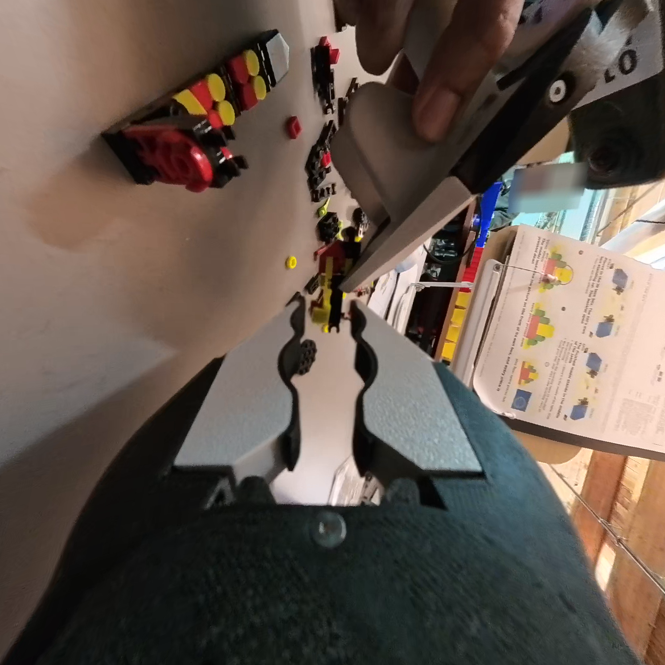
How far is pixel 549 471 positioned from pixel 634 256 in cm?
331.3

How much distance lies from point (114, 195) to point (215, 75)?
5.7cm

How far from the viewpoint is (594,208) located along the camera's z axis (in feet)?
14.73

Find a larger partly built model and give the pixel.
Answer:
(192, 110)

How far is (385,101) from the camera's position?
0.11 meters

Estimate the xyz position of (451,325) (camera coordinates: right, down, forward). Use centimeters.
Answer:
(70.3, -3.9, 172.0)

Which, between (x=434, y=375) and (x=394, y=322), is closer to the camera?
(x=434, y=375)

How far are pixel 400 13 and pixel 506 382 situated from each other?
45.5 cm

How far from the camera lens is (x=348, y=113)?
0.11m

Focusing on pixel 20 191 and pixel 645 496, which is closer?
pixel 20 191

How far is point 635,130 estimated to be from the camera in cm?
14.0

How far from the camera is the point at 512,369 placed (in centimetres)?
44.1

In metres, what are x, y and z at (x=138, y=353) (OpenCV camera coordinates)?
(-0.077, 0.009, 0.116)

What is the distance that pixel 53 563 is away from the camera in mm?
108

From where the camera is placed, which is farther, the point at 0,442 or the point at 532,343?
the point at 532,343

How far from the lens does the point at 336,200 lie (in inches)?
9.05

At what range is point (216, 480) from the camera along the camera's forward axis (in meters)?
0.06
